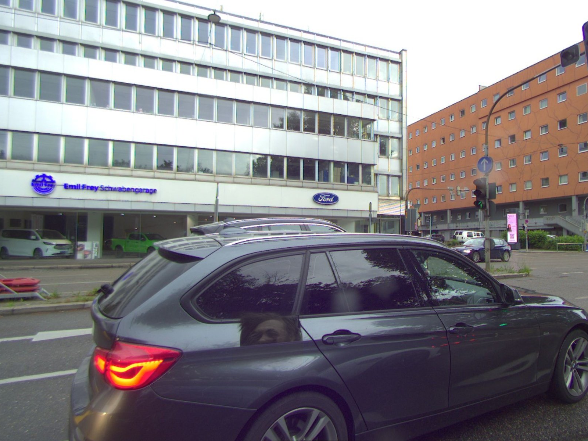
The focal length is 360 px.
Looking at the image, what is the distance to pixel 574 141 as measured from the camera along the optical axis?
49169 mm

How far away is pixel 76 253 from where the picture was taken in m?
22.4

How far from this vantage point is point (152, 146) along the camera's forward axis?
23763 mm

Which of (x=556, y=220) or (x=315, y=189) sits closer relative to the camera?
(x=315, y=189)

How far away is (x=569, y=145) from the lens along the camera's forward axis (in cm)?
4970

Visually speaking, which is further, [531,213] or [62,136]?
[531,213]

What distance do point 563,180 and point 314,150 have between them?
145ft

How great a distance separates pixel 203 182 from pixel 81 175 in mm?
6871

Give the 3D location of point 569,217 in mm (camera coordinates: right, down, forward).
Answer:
(38961, -479, 48770)

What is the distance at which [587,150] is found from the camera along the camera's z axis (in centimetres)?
4748

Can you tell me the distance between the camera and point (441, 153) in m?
74.9

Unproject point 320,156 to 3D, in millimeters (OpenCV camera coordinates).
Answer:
(2006, -4664, 27189)

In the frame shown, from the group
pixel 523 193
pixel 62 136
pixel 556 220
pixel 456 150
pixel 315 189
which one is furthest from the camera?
pixel 456 150

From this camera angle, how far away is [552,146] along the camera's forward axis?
52.1 metres

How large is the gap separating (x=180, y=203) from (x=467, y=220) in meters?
59.5

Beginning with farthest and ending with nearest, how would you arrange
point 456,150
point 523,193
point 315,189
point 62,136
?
point 456,150 → point 523,193 → point 315,189 → point 62,136

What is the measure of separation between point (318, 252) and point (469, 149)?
7500cm

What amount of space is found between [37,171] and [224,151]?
37.9ft

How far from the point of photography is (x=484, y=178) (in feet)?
210

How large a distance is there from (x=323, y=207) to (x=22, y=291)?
21468 mm

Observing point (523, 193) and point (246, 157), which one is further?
point (523, 193)

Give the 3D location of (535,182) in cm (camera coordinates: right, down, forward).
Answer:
(3791, -565, 5449)

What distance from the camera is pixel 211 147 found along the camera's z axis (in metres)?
24.9
